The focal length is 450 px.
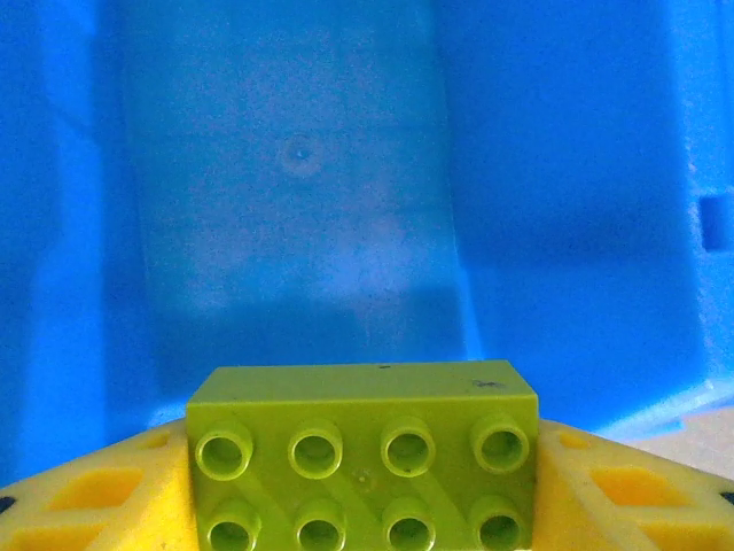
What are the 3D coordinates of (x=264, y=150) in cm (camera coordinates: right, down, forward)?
(-3.7, -4.9, 17.4)

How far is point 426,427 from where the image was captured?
7.9 centimetres

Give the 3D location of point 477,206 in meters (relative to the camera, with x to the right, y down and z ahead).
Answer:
(0.045, -0.027, 0.173)

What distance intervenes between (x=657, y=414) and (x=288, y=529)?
3.47 inches

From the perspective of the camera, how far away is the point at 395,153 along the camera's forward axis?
7.25 inches

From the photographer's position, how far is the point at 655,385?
0.10m

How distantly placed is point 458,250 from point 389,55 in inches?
3.35

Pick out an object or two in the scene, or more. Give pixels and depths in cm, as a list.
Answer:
- lime brick (361, 448): 8.1 cm

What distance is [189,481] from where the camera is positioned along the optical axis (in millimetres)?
77

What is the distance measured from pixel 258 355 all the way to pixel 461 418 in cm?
11.1

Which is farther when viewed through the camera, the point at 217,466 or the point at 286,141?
the point at 286,141

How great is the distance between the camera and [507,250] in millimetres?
160

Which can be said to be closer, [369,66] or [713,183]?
[713,183]

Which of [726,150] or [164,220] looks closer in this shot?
[726,150]

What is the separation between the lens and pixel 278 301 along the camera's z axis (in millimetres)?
176

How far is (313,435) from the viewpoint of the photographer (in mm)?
78

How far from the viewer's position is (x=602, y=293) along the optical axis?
0.12 meters
